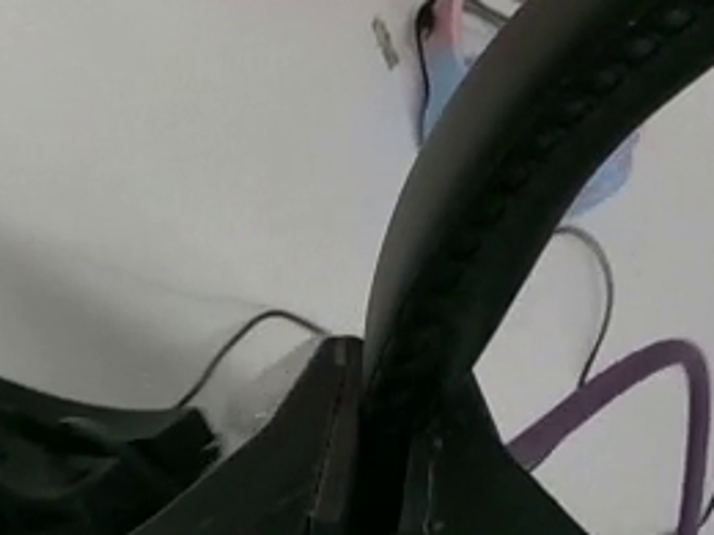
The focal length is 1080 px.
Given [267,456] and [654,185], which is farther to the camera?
[654,185]

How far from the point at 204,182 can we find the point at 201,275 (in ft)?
0.159

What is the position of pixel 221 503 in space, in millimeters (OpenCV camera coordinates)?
(-11, 20, 92)

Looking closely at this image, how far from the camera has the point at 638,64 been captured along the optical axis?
9.4 centimetres

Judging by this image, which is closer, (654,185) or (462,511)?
(462,511)

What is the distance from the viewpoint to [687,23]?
9.3 centimetres

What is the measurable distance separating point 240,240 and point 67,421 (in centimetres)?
28.2

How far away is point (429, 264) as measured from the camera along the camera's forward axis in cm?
10.4

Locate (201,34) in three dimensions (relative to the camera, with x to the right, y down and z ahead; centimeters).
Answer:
(-7.9, -12.1, 56.4)

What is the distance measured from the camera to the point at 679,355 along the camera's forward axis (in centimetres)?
78.1

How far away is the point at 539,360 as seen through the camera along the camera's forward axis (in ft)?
2.346

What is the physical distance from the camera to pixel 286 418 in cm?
11.5

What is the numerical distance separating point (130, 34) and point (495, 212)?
47.1 cm

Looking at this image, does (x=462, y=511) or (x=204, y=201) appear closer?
(x=462, y=511)

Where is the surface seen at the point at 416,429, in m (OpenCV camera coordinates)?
(0.006, 0.017, 0.112)

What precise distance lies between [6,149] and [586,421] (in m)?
0.429

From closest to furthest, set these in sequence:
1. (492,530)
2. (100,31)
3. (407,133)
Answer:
(492,530) < (100,31) < (407,133)

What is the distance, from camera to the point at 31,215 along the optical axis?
0.515m

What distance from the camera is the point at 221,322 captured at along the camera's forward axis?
575 millimetres

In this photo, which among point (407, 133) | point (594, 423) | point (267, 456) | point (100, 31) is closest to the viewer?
point (267, 456)

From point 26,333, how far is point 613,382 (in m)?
0.398

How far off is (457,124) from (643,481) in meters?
0.724

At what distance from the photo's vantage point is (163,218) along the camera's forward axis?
1.819 ft
